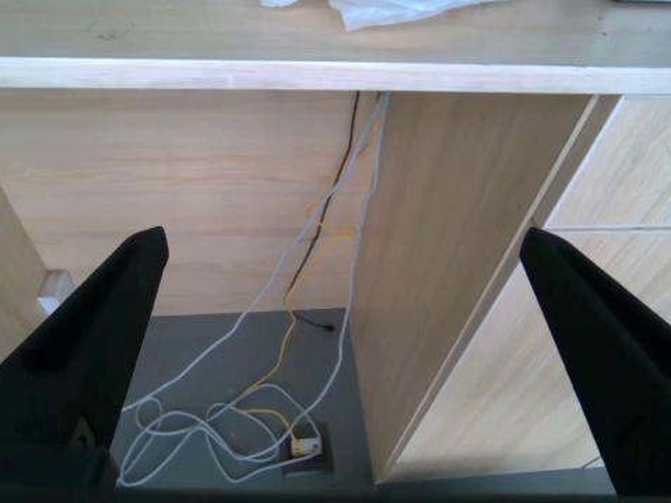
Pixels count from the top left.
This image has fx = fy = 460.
Distance between the spot at pixel x=645, y=415 and the spot at pixel x=501, y=217 please
I need it in centimeters. A rough figure will do.
Answer:
40 cm
What's the spatial distance between the spot at pixel x=23, y=208 and the spot at pixel x=204, y=401? I need it in centimeters. A rough figure will do.
Answer:
57 cm
Estimate the distance from the camera to the spot at pixel x=645, y=415. I need it in centimeters. A rough figure will do.
Answer:
9 cm
Camera distance of the spot at pixel x=204, y=401? I need it in centimeters. A rough figure will do.
Answer:
107 cm
Please report the distance between the lens and the spot at pixel x=614, y=273. I need it in centimeters. A rough figure will do.
Answer:
45 cm
Camera distance of the spot at pixel x=23, y=208? I need it in centimeters. A rough figure will do.
Answer:
91 cm
